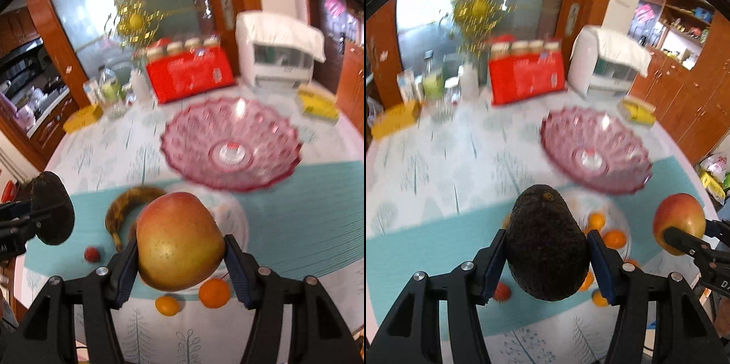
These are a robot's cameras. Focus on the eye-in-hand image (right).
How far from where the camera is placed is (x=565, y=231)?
8.8 cm

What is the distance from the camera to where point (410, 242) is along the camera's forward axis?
234mm

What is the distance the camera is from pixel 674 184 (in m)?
0.436

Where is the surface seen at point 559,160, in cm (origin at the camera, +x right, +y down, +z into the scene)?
(2.4, -4.4, 34.5)

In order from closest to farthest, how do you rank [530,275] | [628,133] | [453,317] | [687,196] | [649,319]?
[453,317] < [530,275] < [687,196] < [649,319] < [628,133]

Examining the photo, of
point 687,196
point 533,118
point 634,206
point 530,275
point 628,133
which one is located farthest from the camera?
point 533,118

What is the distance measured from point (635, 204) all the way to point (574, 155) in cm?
18.9

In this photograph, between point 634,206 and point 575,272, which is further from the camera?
point 634,206

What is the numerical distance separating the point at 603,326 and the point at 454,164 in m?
0.449

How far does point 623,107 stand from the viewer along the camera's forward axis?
572mm

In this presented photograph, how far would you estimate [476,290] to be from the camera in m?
0.060

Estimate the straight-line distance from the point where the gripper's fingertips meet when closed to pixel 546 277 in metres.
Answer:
0.046

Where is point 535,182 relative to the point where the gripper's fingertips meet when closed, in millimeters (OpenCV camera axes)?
(-24, -40, 226)

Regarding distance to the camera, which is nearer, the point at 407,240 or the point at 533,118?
the point at 407,240

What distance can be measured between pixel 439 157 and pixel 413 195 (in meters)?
0.112

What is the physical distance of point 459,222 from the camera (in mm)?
279

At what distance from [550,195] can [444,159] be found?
1.180ft

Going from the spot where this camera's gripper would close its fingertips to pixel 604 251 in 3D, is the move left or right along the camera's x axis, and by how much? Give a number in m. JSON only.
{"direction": "right", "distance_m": 0.034}

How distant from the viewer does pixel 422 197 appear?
0.288 m

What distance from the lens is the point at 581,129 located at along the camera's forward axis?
443 mm

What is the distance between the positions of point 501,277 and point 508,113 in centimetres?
42.7

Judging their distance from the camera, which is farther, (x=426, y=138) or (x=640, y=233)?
(x=426, y=138)

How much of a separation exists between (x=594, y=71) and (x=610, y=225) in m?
0.501

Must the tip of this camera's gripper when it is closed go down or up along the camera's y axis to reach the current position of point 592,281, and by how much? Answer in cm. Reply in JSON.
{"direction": "down", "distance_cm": 11.6}

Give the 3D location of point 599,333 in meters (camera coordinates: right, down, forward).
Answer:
(0.091, 0.263, 0.203)

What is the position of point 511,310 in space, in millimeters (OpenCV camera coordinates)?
(-58, 203, 213)

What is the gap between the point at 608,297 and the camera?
0.065 meters
